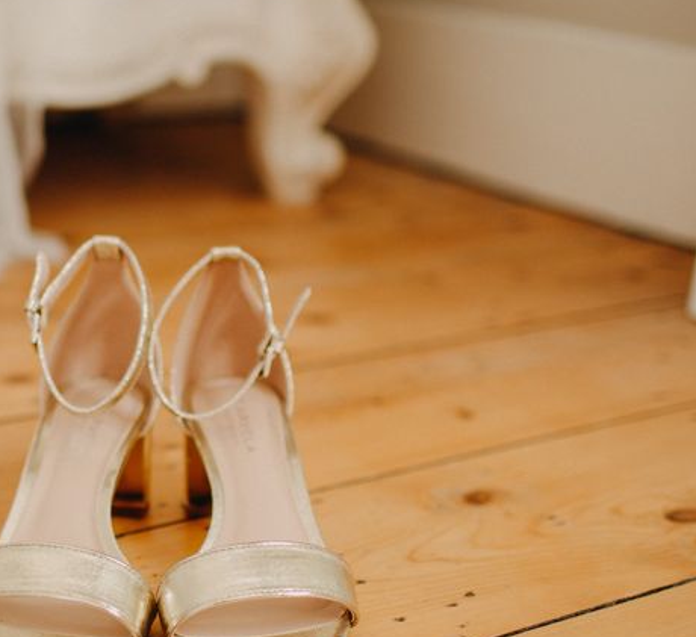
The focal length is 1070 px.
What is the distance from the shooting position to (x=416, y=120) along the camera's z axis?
5.92 ft

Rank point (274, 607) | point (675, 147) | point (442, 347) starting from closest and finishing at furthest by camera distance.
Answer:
point (274, 607) → point (442, 347) → point (675, 147)

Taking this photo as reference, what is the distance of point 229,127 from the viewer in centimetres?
200

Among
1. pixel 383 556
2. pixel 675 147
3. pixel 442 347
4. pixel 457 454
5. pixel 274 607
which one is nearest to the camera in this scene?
pixel 274 607

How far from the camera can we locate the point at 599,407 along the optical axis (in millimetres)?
1008

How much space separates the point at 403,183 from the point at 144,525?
1019mm

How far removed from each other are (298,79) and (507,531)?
815mm

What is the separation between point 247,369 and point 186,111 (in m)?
1.32

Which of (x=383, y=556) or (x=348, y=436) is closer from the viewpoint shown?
(x=383, y=556)

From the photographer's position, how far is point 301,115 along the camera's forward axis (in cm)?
149

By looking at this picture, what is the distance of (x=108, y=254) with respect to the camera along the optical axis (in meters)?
0.77

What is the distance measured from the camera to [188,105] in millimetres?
2042

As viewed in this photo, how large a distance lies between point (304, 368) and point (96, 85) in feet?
1.65

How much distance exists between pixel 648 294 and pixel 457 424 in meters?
0.44

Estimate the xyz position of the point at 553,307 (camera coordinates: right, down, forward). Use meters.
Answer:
(0.24, -0.01, 1.25)

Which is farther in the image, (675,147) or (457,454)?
(675,147)

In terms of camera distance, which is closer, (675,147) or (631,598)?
(631,598)

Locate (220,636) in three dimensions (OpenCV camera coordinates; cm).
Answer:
(-7, 18, 62)

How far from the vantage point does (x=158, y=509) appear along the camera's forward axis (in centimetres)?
81

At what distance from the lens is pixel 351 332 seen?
3.79 ft

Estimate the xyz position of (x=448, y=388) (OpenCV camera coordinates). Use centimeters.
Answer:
(10, 7, 104)

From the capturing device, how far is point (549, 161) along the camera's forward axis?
5.27 ft

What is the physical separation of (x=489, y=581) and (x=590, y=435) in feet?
0.84
